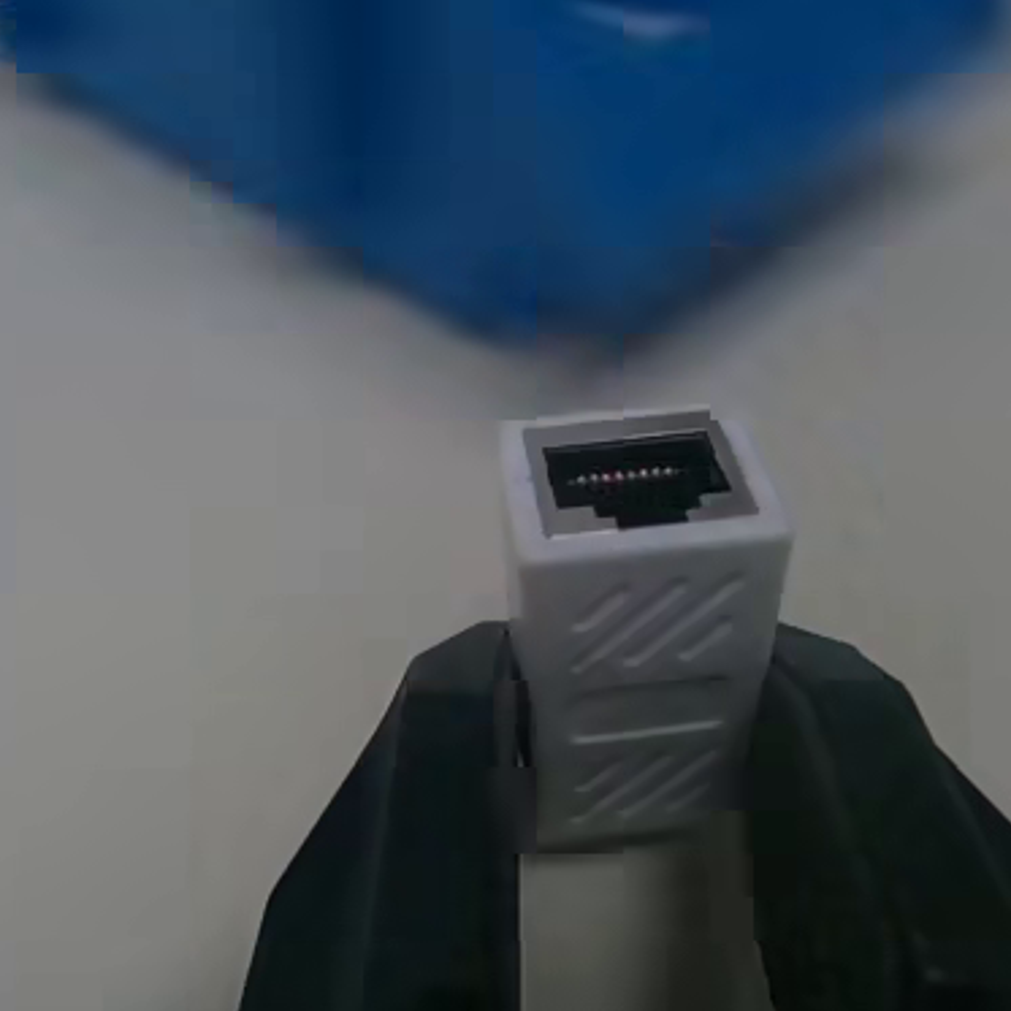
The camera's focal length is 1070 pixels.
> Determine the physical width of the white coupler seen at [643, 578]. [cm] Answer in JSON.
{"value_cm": 2.0}
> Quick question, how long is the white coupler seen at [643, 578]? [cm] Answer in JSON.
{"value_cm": 3.7}
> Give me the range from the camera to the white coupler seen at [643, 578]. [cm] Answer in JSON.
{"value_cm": 7.8}
